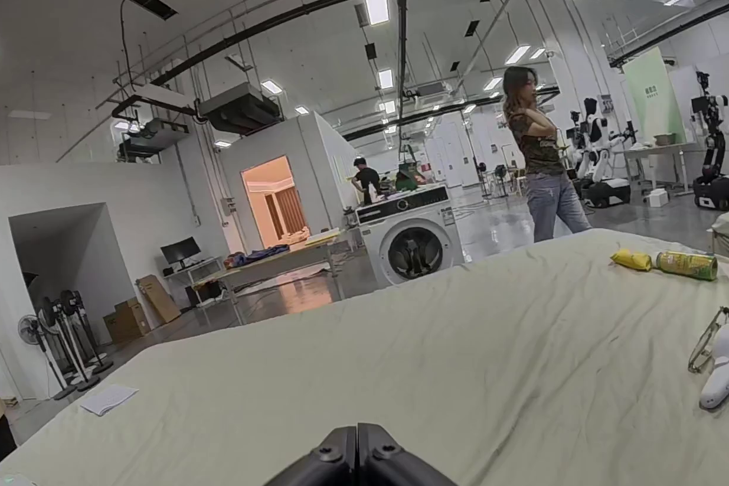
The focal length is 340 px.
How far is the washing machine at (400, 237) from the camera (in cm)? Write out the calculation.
Actual span ≈ 58.6 cm
Endpoints: (366, 246), (455, 223)
Apparent span = sqrt((455 - 366)^2 + (246 - 223)^2) = 92 px
Distance = focal length * actual span / apparent span = 340 * 58.6 / 92 = 216.6 cm
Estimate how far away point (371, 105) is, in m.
8.163
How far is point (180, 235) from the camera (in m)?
6.153
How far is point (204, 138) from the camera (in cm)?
628.2
